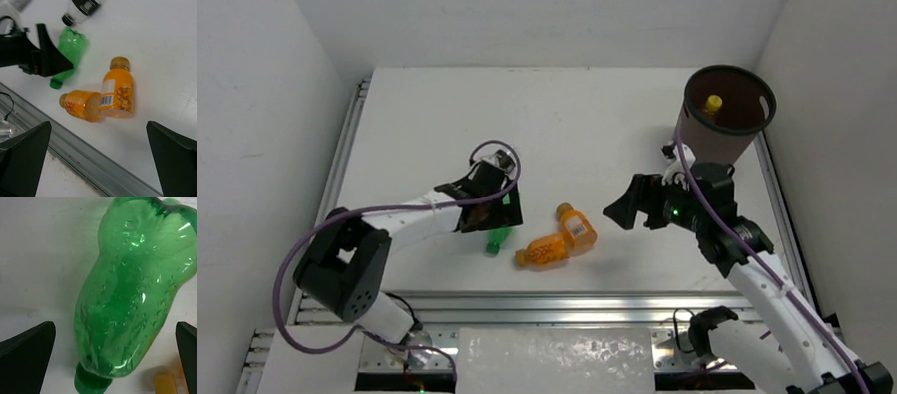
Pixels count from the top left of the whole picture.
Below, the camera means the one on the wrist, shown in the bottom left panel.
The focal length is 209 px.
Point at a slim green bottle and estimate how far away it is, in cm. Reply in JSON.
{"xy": [137, 290], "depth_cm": 10.7}
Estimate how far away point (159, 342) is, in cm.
19.3
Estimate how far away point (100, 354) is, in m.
0.120
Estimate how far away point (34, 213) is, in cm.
13.7
